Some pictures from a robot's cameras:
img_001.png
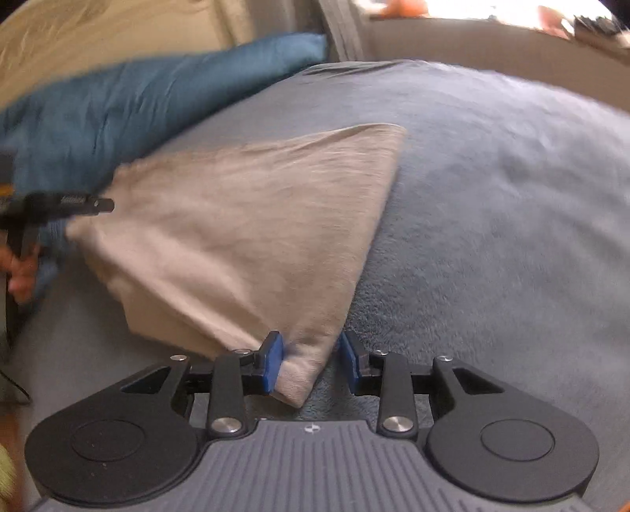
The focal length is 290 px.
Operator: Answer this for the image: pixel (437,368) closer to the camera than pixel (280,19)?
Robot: Yes.
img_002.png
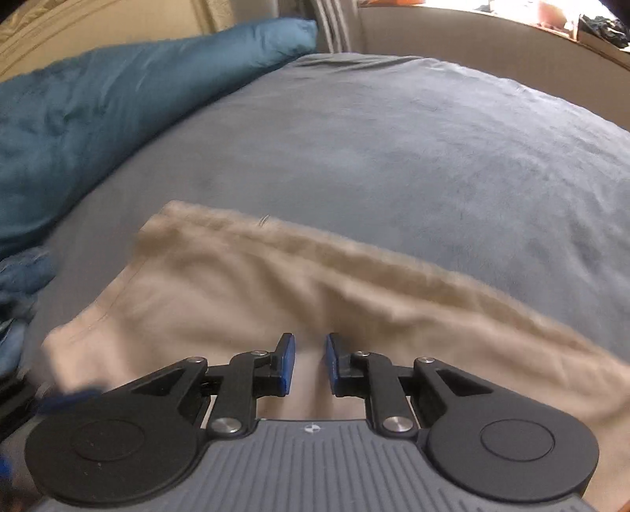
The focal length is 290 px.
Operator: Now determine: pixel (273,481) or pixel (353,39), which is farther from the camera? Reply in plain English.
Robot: Probably pixel (353,39).
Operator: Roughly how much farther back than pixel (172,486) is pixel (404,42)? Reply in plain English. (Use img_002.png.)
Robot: Close to 931 millimetres.
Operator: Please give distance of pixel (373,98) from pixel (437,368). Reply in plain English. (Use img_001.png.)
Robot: 456 millimetres or so.
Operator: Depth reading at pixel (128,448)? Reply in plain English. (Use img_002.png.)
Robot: 45 millimetres.
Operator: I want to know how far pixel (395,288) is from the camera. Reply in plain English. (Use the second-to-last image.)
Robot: Its depth is about 173 millimetres.
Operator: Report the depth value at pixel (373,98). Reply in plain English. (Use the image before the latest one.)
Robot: I'd say 411 millimetres.
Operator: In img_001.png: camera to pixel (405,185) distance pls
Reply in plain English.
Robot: It's 235 millimetres away.
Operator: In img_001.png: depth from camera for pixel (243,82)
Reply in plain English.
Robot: Pixel (243,82) sits about 623 millimetres away.
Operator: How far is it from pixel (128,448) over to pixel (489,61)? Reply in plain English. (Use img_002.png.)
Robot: Best guess: 1385 millimetres.
